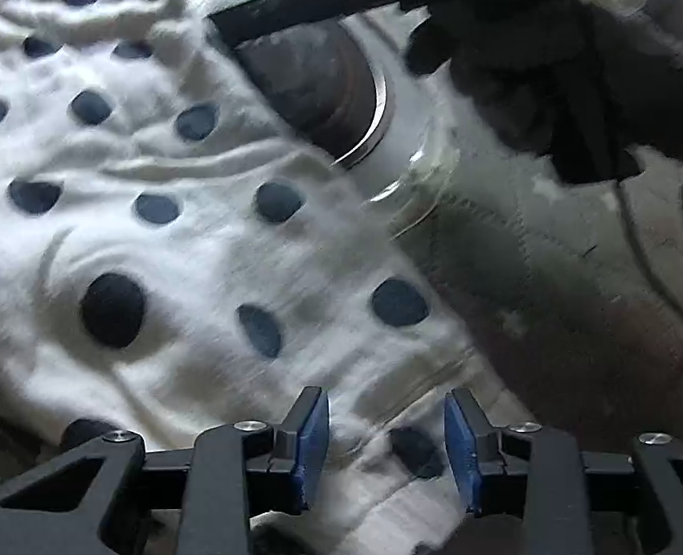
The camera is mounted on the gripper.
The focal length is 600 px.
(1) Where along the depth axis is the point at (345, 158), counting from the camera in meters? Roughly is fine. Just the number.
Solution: 0.29
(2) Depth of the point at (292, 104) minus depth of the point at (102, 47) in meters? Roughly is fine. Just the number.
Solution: 0.05
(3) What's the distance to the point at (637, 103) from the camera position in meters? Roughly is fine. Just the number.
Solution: 0.25
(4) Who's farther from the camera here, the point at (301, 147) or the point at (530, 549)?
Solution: point at (301, 147)
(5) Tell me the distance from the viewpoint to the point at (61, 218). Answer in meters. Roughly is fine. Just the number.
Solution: 0.18
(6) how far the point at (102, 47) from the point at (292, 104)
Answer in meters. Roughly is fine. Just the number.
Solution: 0.10
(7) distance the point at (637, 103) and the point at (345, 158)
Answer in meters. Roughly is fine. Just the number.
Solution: 0.15
